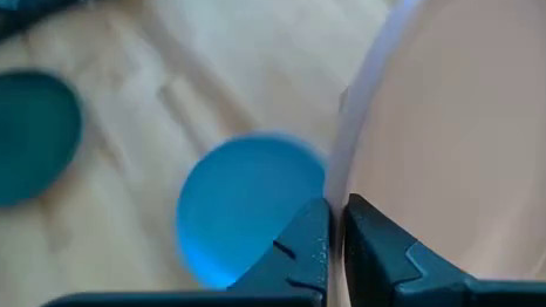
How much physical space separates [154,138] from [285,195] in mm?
202

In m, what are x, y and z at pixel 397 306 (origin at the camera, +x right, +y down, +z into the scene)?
(0.020, 0.024, 0.058)

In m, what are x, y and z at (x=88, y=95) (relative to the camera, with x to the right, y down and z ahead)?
(-0.269, -0.085, 0.572)

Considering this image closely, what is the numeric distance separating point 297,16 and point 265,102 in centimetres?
15.4

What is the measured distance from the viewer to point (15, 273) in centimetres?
49.1

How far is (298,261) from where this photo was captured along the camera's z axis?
0.067 meters

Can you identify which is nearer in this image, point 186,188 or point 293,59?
point 186,188

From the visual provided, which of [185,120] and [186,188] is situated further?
[185,120]

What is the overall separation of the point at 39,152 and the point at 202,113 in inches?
8.90

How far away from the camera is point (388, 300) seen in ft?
0.205

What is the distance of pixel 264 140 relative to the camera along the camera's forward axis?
0.490m

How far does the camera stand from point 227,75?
0.560m

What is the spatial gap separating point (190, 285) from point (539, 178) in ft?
1.282

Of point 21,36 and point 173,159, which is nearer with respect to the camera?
point 173,159

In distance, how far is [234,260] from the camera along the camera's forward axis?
45.8 cm

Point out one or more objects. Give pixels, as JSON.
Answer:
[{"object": "pale pink round matte plate", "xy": [492, 111]}]

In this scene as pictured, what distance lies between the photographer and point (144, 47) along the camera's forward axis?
59.3 cm

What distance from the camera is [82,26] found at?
61.9 centimetres
